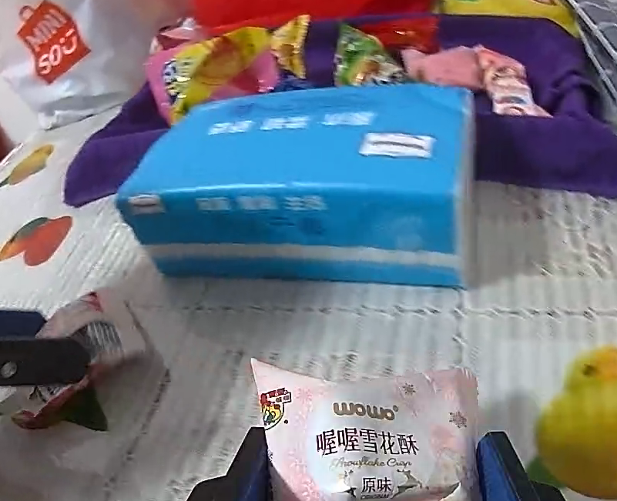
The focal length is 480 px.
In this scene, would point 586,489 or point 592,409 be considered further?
point 592,409

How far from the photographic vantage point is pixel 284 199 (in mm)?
180

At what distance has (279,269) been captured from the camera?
21.4 centimetres

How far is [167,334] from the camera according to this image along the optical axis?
0.214 metres

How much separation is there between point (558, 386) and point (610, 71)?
269 millimetres

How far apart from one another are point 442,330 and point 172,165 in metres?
0.139

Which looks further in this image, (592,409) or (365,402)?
(592,409)

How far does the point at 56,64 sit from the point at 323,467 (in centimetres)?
53.2

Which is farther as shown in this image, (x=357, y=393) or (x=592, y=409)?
(x=592, y=409)

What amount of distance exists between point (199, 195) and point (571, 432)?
0.550ft

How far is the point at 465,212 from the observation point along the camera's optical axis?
6.62 inches

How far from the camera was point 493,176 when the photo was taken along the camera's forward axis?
0.238 meters

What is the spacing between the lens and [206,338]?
0.206m

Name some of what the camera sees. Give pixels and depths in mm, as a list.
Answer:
- blue tissue pack (307,189): 174 mm
- white bag (53,28): 428 mm
- pink snowflake-crisp packet (369,459): 93 mm
- purple towel (538,135): 215 mm

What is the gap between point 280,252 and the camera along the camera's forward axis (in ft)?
0.670

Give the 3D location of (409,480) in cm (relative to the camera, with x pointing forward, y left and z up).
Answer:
(9.0, -2.1, -4.8)

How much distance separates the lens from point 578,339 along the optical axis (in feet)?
0.518

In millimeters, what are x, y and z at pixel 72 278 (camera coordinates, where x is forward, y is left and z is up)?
(272, 149, -13)
